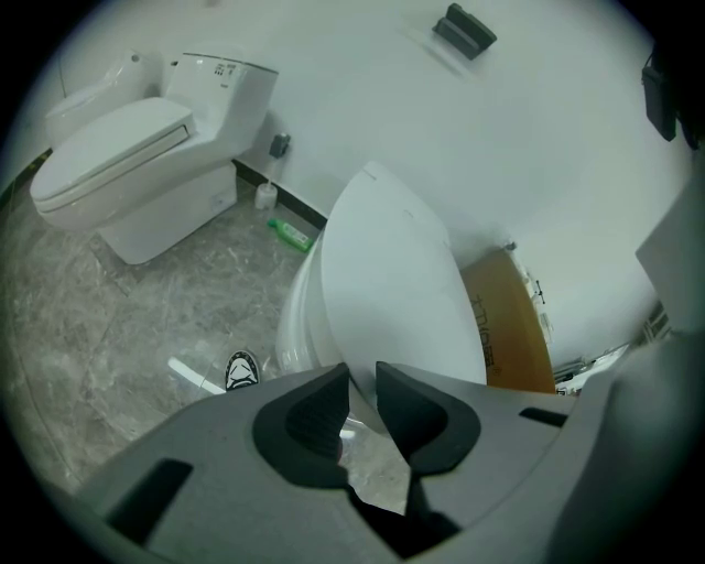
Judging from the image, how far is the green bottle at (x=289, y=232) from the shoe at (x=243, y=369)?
About 23.6 in

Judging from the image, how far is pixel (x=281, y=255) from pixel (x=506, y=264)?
About 40.7 in

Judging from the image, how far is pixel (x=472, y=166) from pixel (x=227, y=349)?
About 43.3 in

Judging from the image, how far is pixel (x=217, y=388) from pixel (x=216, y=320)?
About 8.8 in

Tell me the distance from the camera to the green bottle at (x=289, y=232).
About 29.2 in

